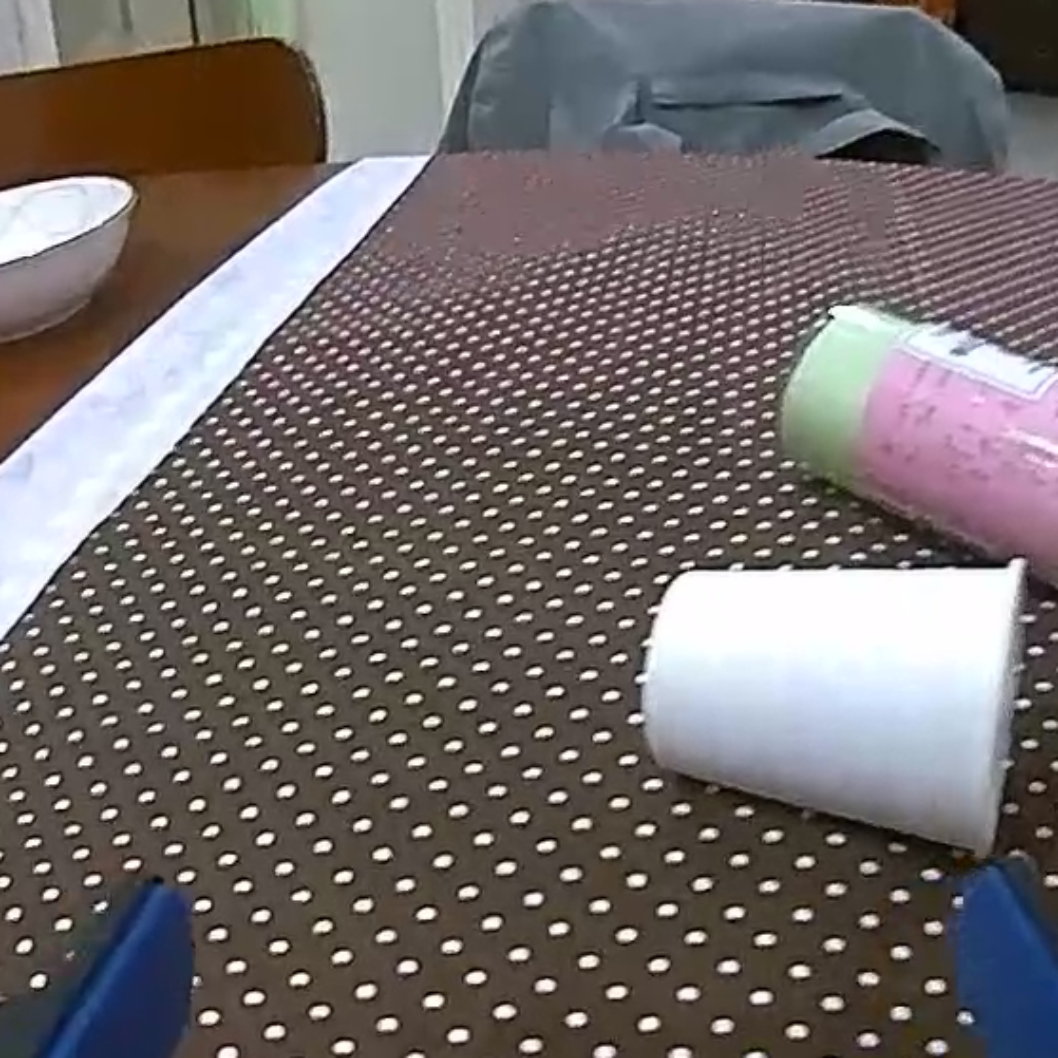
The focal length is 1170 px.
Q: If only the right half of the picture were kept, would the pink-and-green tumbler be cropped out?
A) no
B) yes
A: A
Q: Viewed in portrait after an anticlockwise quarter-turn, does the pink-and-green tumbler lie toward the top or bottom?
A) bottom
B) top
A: B
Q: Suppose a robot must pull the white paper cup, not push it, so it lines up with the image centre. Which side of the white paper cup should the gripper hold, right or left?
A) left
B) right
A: A
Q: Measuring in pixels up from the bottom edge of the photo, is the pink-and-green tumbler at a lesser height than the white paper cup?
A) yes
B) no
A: B
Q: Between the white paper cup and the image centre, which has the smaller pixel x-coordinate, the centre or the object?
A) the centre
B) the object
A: A
